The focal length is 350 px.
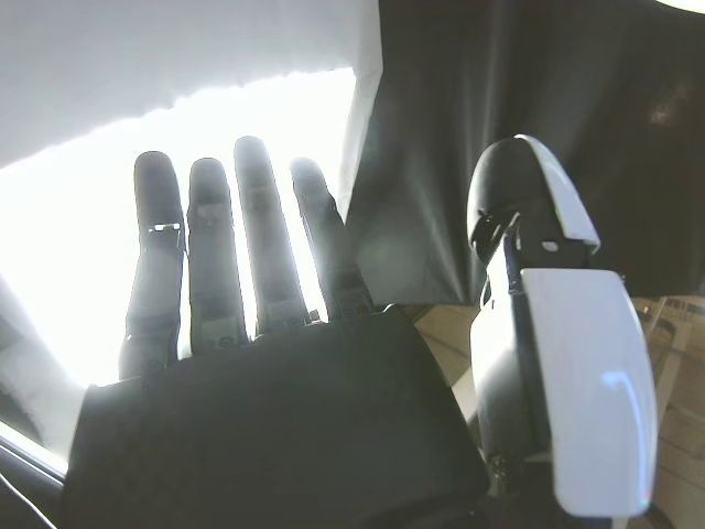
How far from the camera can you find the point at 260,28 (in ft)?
1.161

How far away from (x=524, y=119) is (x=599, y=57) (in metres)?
0.130

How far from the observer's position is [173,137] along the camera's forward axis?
36.2 centimetres

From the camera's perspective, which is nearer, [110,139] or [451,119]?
[110,139]

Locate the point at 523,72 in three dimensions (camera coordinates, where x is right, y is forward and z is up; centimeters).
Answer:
(26.2, 53.1, 33.0)

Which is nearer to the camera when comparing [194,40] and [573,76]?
[194,40]

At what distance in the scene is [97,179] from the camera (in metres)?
0.333

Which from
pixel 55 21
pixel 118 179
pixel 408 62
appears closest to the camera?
pixel 55 21

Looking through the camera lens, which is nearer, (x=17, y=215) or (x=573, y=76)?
(x=17, y=215)

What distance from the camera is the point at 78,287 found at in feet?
1.266

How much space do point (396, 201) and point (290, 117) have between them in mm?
307

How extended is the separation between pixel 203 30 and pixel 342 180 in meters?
0.337

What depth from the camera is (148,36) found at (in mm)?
293

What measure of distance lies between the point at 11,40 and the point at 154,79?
10.4 cm

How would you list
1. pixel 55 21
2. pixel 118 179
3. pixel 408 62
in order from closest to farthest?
1. pixel 55 21
2. pixel 118 179
3. pixel 408 62

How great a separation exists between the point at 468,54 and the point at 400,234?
34.9 cm

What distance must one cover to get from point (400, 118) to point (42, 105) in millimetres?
480

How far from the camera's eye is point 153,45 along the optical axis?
0.986 ft

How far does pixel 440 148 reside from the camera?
617 mm

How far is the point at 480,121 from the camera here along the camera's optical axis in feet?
1.897

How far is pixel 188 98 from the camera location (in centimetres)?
34.9

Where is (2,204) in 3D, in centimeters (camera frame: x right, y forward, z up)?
(-31.0, 29.0, 7.0)

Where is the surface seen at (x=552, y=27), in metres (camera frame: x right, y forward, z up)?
(0.288, 0.489, 0.376)
